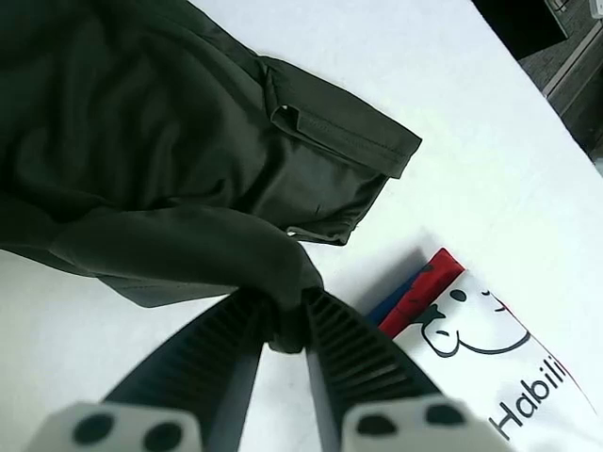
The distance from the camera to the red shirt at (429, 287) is 30.7 centimeters.
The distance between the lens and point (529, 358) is 28.7 centimeters.
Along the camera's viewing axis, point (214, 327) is 10.7 centimeters out.
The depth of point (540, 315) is 37.7 centimeters.
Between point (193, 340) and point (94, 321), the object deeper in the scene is point (94, 321).
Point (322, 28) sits 33.0 centimeters from the camera.
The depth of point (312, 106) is 30.8 centimeters.
